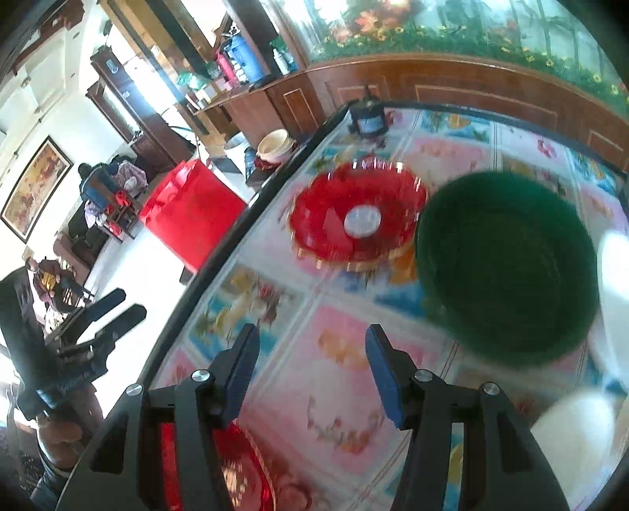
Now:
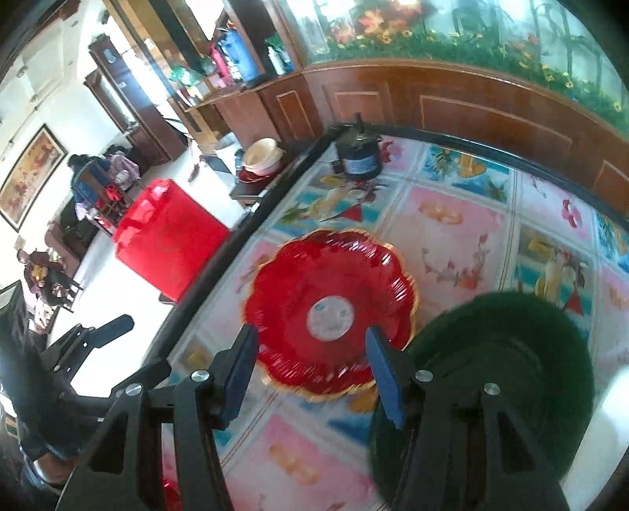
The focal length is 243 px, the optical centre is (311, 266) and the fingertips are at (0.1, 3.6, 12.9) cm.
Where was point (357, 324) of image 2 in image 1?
[384, 223]
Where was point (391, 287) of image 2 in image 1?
[408, 191]
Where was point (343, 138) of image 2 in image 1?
[356, 105]
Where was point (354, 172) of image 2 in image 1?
[366, 131]
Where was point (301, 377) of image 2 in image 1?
[346, 256]
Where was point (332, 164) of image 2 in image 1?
[348, 126]
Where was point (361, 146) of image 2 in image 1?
[371, 108]
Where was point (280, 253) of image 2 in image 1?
[316, 181]
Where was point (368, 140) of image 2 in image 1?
[376, 104]
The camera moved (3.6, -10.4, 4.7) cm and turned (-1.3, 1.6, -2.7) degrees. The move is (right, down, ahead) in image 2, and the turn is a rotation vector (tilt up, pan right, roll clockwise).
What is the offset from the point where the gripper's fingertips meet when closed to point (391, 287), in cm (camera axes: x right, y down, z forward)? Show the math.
In image 1: (408, 191)
Lens distortion: too large to triangulate
Estimated depth ≈ 20.4 cm
Right of the camera ≈ 6.9 cm
Down from the camera ≈ 1.9 cm
From the fingertips = (right, down, depth) − fingertips = (6.9, 1.9, 20.4) − (0.1, 3.6, 12.9) = (6.8, -1.7, 7.5) cm
Between the fingers? no
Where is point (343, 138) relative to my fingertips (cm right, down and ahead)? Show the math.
In image 1: (356, 105)
Lens distortion: too large to triangulate
Estimated depth ≈ 27.8 cm
Right of the camera ≈ 4.1 cm
Down from the camera ≈ -16.4 cm
From the fingertips = (right, down, depth) − fingertips = (4.1, -16.4, 27.8) − (0.1, 3.6, 12.9) = (4.0, -20.0, 14.9) cm
Between the fingers? no
